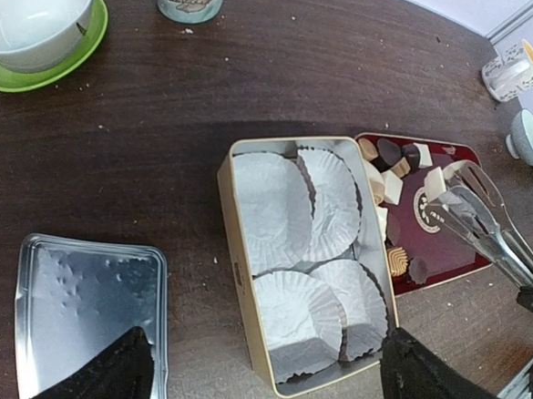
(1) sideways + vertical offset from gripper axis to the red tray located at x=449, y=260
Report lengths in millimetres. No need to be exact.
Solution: Aligning the claw with the red tray located at x=449, y=260 in gripper coordinates takes 221 millimetres right and 121 millimetres down.
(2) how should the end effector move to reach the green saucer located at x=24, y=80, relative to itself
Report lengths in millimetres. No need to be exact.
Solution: Should be 224 millimetres left, 92 millimetres up and 168 millimetres forward.
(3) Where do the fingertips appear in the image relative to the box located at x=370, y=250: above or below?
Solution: In the image, the fingertips are below the box located at x=370, y=250.
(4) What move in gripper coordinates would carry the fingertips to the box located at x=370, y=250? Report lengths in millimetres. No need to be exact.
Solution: Using the gripper's own axes, the move from the fingertips to the box located at x=370, y=250 is 90 millimetres right, 66 millimetres down and 148 millimetres forward.
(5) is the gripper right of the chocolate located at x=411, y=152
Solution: no
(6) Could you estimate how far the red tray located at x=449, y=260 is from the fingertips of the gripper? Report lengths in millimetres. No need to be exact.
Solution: My estimate: 319 millimetres.
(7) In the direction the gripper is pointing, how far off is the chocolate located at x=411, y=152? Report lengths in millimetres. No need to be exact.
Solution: 237 millimetres along the approach axis.
